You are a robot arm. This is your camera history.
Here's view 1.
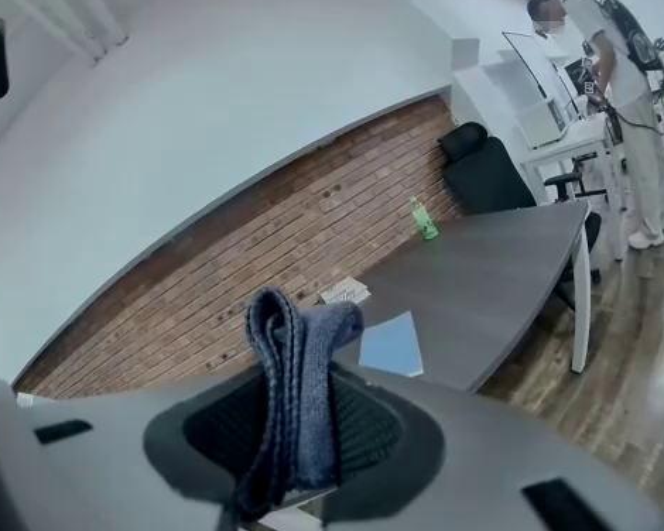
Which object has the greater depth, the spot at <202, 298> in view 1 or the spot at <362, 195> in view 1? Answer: the spot at <362, 195> in view 1
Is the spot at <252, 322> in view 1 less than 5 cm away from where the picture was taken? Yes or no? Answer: no
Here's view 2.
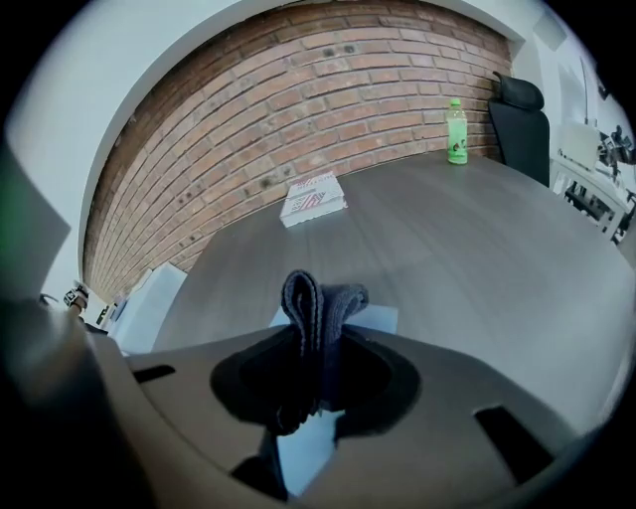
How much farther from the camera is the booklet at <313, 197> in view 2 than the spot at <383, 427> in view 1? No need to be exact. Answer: 32 cm
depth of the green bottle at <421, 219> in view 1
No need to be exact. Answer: 97 cm
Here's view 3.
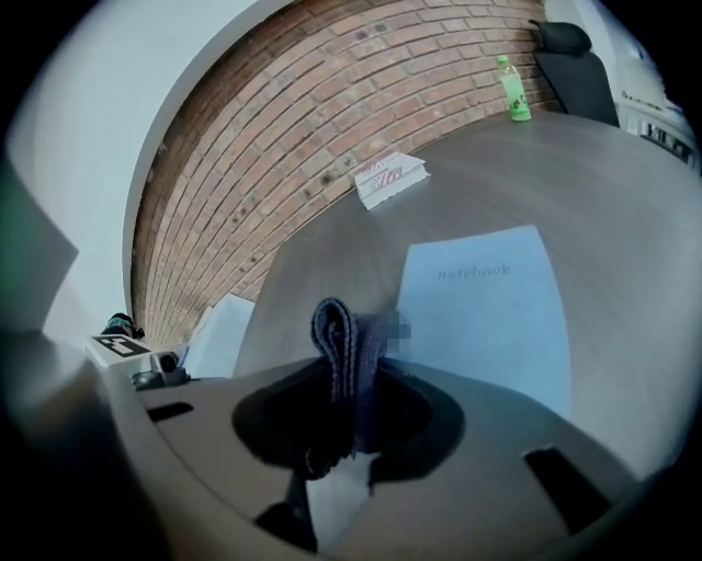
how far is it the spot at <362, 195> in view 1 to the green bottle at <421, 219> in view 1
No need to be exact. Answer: 32 cm
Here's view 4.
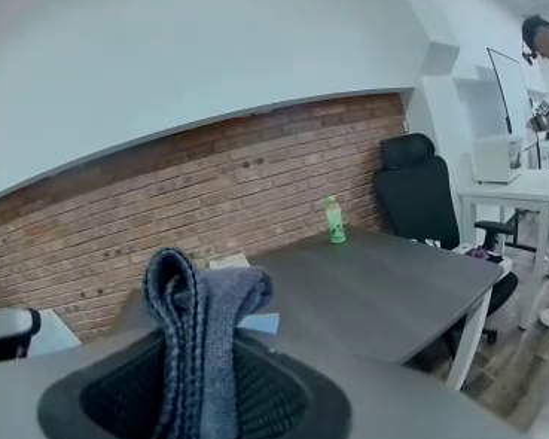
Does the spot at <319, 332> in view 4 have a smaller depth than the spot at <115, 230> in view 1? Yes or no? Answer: yes
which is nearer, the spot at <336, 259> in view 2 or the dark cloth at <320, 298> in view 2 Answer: the dark cloth at <320, 298> in view 2
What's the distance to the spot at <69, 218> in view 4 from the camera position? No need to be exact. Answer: 77 cm
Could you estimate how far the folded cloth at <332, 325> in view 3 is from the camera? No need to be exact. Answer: 10 cm
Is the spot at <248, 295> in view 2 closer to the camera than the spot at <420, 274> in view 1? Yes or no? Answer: yes
